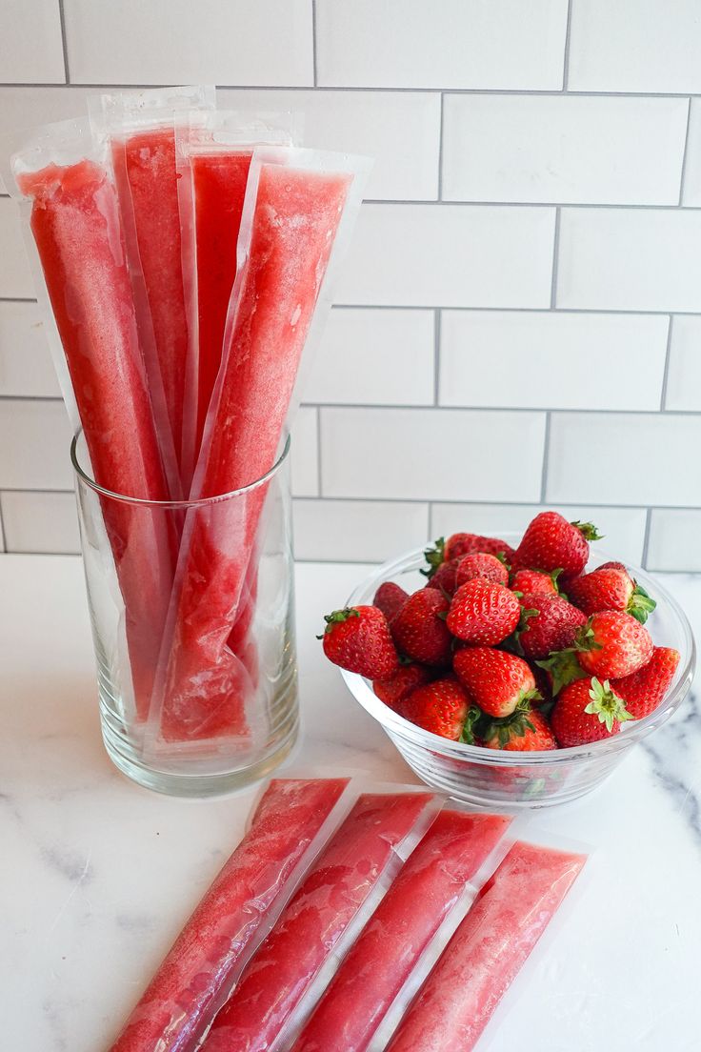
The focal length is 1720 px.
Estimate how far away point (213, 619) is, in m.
0.795
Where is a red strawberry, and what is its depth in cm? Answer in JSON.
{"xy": [495, 679], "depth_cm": 79.3}
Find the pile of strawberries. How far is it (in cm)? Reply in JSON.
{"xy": [509, 640], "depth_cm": 82.0}
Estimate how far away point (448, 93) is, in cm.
88.8
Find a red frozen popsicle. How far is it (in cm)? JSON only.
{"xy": [247, 442], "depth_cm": 76.9}
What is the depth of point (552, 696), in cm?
82.0
